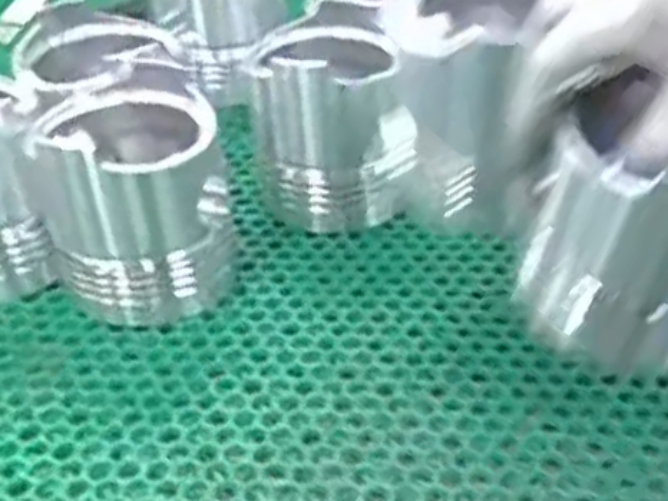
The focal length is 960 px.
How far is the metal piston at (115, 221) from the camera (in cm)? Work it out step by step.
Endpoints: (128, 86), (128, 326)
True size ≈ 11.8 cm
Size in pixels = 326 - 86 = 240 px
Distance = focal length × true size / size in pixels = 960 × 11.8 / 240 = 47.2 cm
